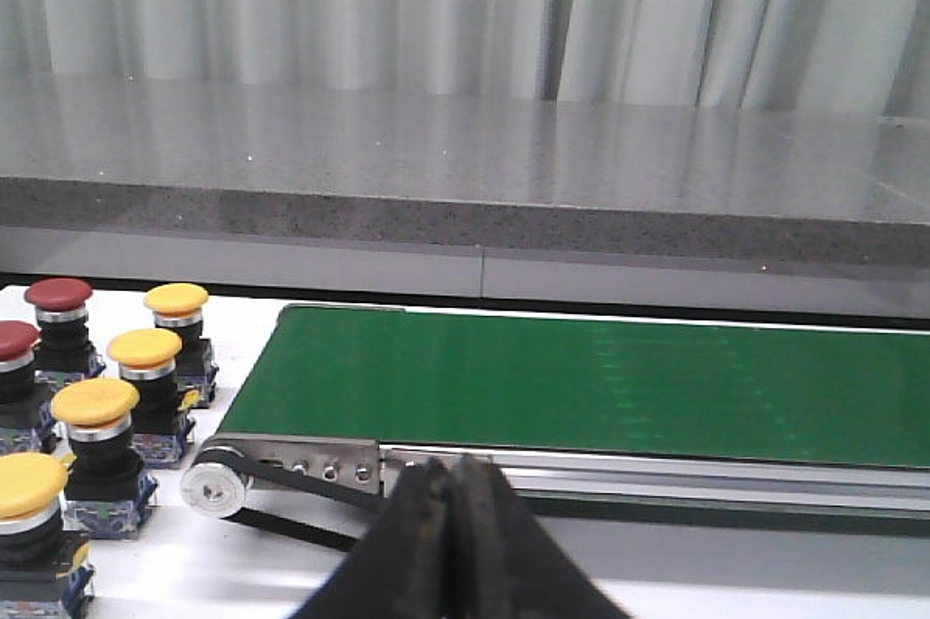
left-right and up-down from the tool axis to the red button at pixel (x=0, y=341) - left: 235 millimetres and down: 73 millimetres
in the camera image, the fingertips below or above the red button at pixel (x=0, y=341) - below
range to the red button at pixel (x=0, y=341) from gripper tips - 383 millimetres
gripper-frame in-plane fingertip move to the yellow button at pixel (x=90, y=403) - left: 165 millimetres and down: 82 millimetres
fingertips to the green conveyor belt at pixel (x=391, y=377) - 295 millimetres
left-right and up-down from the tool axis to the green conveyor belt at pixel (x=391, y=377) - left: 27 millimetres and down: 89 millimetres
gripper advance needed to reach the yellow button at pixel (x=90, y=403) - 235 millimetres
